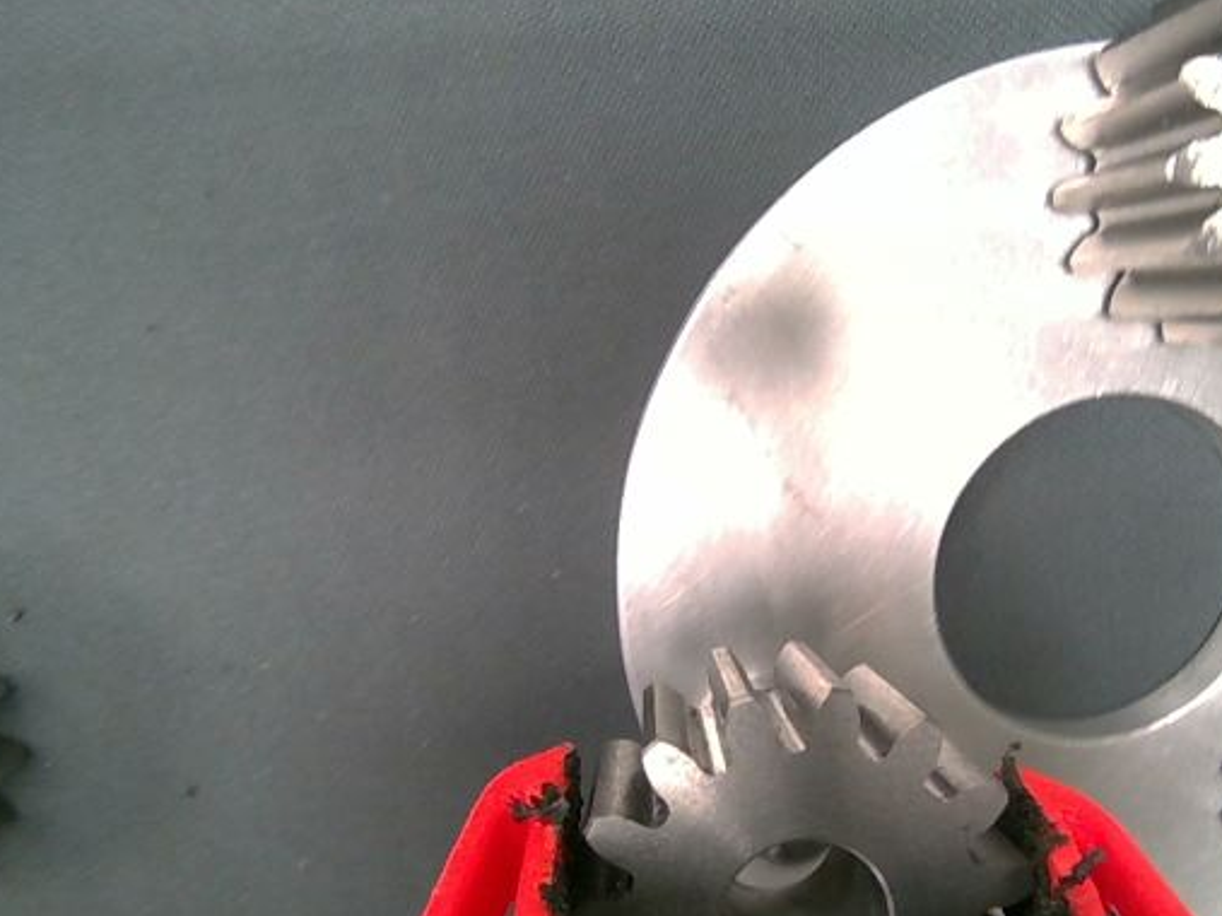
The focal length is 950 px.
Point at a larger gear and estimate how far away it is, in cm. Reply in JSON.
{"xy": [818, 866], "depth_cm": 9.3}
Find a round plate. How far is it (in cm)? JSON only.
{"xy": [900, 319], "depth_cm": 12.9}
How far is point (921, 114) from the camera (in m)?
0.12
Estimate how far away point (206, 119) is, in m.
0.12
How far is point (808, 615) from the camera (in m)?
0.14
